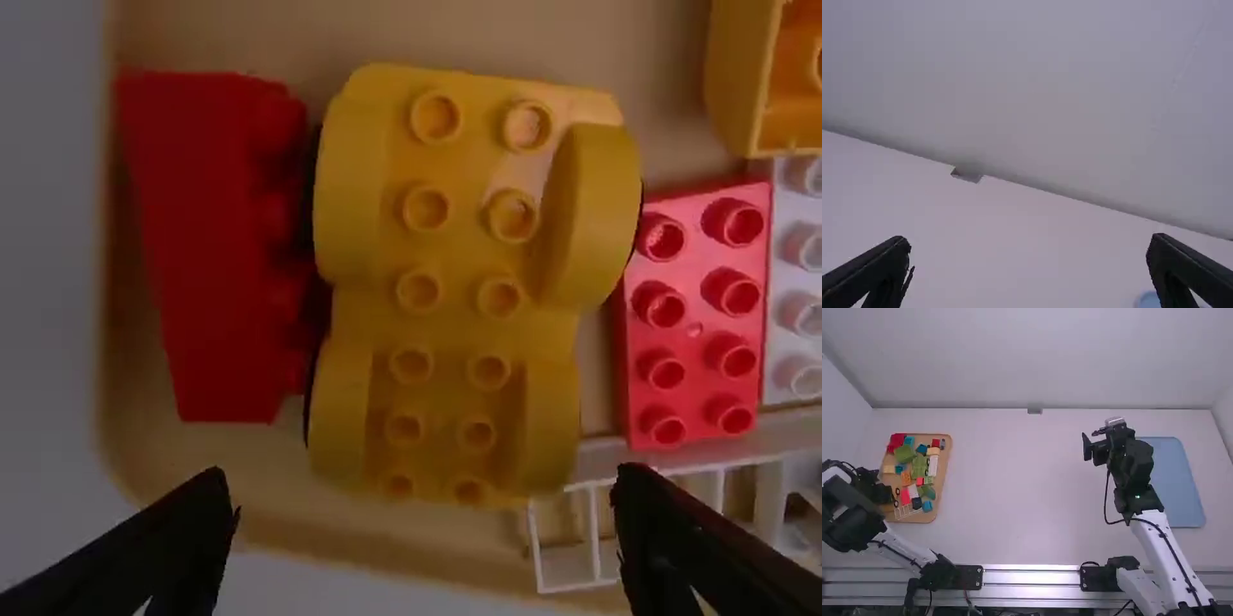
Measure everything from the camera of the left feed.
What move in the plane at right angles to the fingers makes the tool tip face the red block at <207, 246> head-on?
Left 38 mm; up 45 mm.
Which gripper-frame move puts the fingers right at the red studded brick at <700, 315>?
Right 63 mm; up 22 mm; forward 32 mm.
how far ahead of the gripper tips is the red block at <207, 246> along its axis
14 mm.
